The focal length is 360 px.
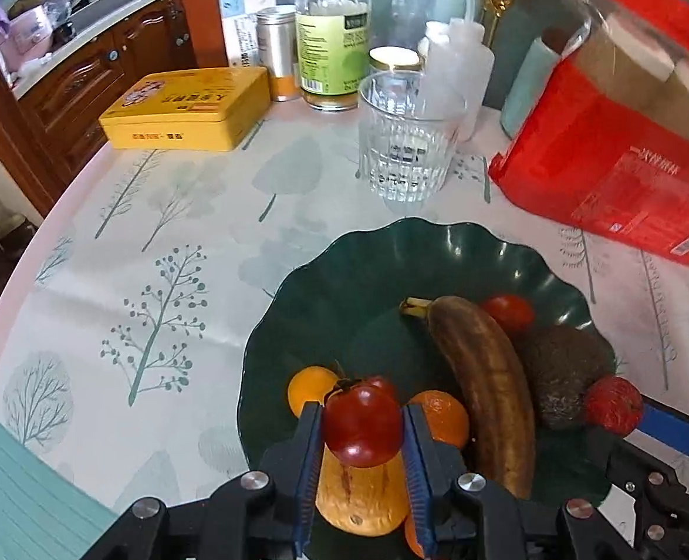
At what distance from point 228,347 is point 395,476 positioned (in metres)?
0.137

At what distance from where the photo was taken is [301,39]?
29.8 cm

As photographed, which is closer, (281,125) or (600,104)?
(600,104)

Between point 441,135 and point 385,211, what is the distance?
7.7 cm

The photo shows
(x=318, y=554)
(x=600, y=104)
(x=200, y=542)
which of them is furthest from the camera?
(x=600, y=104)

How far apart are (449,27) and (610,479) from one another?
1.127ft

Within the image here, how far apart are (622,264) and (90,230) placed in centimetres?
50.9

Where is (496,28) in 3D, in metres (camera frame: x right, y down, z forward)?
(0.175, -0.311, 0.330)

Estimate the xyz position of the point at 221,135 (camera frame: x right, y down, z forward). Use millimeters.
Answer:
(-118, -142, 315)

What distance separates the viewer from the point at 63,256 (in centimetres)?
26.9

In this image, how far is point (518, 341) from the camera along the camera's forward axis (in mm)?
195

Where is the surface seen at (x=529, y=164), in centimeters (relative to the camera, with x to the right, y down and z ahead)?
(14.7, -9.8, 25.6)

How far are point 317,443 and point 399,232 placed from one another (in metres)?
0.174

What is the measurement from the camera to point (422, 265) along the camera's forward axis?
243 mm

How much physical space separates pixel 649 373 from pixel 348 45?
1.304 feet

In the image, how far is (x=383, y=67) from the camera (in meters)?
0.320

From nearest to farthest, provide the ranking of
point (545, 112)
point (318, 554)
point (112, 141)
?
point (318, 554)
point (545, 112)
point (112, 141)

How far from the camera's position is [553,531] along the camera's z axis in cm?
5.5

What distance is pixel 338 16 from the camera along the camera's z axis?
268 mm

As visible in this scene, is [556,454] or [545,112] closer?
[556,454]

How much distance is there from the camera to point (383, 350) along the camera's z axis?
0.219 m

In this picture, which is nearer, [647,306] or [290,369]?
[290,369]

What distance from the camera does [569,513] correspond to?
0.177ft
